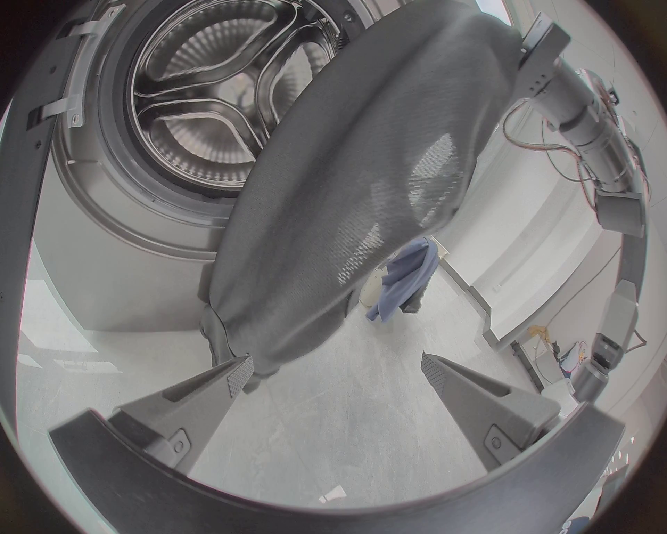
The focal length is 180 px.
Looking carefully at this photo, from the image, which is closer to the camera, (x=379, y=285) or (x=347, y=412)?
(x=347, y=412)

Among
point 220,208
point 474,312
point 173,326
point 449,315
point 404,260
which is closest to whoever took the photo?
point 220,208

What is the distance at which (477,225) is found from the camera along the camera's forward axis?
163.6 centimetres

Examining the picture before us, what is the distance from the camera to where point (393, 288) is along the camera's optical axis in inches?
22.65

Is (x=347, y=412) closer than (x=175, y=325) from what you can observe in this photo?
No

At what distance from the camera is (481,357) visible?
99.6cm

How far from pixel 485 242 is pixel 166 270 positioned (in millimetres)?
2408

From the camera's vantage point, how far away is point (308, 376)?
415mm

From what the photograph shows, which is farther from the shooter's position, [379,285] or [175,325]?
[379,285]

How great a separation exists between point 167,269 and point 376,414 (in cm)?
58.0

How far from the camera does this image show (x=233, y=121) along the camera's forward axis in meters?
0.315

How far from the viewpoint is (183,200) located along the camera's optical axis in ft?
0.548

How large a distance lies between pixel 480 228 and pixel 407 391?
1959 millimetres

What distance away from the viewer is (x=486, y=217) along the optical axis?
1.544 meters

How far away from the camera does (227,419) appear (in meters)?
0.261

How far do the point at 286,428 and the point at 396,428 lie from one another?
1.055ft

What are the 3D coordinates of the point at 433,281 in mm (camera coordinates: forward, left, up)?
(1527, -934, -138)

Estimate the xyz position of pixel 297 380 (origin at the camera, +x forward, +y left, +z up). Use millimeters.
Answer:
(393, 85, -279)

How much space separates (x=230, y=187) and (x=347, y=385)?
1.754ft

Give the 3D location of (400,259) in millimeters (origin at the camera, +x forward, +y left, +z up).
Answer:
(575, -226, 23)

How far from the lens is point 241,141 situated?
1.194 feet

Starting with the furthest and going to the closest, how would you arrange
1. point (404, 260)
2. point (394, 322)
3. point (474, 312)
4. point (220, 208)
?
1. point (474, 312)
2. point (394, 322)
3. point (404, 260)
4. point (220, 208)

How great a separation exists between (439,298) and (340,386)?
47.50 inches
